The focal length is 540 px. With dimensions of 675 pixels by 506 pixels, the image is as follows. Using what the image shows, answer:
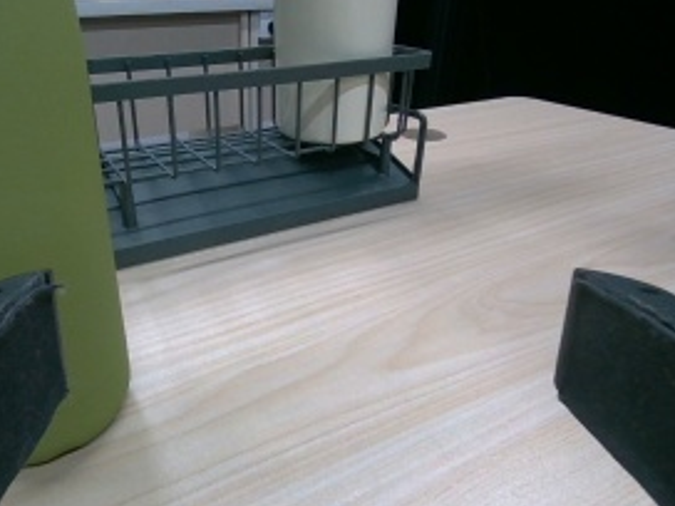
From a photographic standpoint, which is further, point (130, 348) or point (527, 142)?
point (527, 142)

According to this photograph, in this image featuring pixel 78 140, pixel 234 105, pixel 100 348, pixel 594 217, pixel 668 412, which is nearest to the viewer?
pixel 668 412

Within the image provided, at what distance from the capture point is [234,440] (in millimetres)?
196

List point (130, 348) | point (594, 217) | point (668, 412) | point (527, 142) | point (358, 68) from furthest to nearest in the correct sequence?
point (527, 142) > point (594, 217) > point (358, 68) > point (130, 348) > point (668, 412)

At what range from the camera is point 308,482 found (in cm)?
18.3

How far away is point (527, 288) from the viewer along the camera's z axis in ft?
1.004

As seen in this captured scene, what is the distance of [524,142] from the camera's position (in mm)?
564

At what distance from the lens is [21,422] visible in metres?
0.074

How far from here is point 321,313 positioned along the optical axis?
0.272 metres

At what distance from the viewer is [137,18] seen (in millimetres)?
1438

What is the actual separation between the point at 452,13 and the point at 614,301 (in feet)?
5.118

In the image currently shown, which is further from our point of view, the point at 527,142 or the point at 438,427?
the point at 527,142

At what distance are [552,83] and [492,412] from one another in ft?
4.174

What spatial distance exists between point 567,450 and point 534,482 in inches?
0.88

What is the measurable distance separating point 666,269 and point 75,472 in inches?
12.95

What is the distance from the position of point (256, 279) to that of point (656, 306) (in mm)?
235

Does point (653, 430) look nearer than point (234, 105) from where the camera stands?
Yes

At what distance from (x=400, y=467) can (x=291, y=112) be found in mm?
243

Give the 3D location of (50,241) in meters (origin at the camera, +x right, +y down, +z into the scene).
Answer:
(-0.085, -0.003, 0.151)

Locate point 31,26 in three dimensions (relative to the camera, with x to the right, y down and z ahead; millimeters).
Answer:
(-78, -58, 128)

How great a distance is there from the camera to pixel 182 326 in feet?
0.839

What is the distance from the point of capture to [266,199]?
13.91 inches

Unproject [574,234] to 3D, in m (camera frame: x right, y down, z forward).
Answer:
(0.152, -0.012, 0.372)
